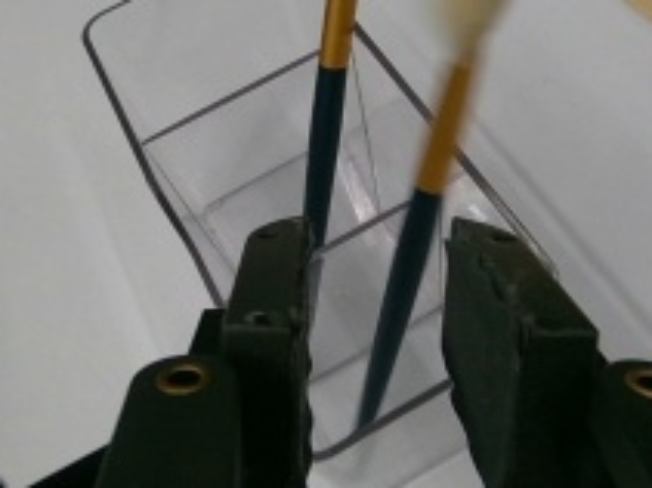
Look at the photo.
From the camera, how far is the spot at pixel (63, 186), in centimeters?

Roughly 28.6cm from the viewpoint.

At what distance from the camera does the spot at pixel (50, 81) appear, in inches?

Roughly 12.4in from the viewpoint.

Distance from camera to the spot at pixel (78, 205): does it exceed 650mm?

no

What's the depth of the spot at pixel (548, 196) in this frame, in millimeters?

It's about 250mm away.

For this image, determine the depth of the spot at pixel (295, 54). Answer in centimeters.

The camera is 20.9cm from the spot at pixel (295, 54).

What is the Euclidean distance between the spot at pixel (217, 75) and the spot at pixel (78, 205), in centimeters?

Estimated: 10.9cm.

